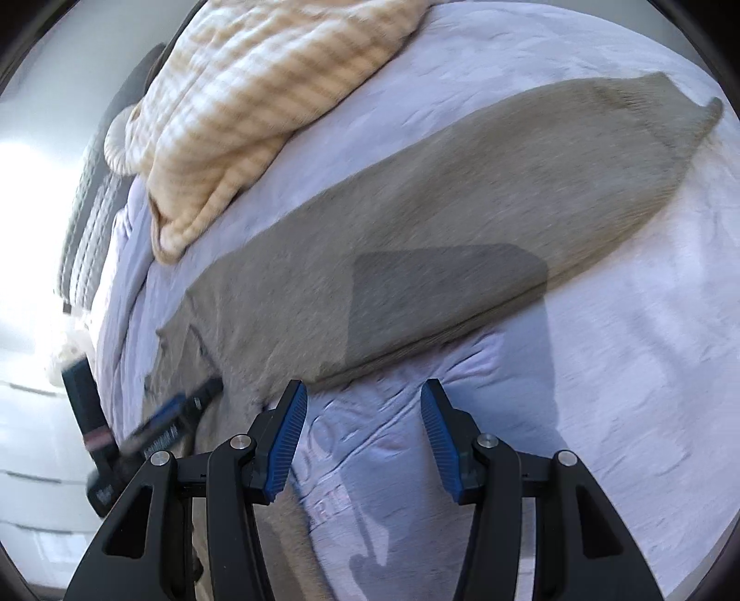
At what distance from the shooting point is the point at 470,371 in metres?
0.111

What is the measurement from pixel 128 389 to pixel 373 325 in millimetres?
683

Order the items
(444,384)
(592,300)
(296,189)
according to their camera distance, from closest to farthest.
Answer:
1. (592,300)
2. (444,384)
3. (296,189)

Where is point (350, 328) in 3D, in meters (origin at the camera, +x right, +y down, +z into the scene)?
(-0.007, 0.007, 0.157)

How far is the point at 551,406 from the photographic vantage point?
0.282ft

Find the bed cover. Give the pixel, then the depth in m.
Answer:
(602, 371), 0.076 m

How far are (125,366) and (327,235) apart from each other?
2.261ft

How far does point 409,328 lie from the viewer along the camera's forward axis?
13.3 centimetres

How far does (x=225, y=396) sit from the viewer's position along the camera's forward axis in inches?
8.53

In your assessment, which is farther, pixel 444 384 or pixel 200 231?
pixel 200 231

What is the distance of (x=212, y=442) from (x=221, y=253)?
196mm

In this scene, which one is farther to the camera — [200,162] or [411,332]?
[200,162]

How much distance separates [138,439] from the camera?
147 millimetres

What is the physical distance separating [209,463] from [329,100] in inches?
11.88

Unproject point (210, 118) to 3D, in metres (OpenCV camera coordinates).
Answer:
(-0.159, -0.205, 0.213)

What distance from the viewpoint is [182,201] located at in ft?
0.970

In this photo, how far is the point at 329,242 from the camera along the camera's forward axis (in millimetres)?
186

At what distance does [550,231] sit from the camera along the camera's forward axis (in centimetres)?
10.0
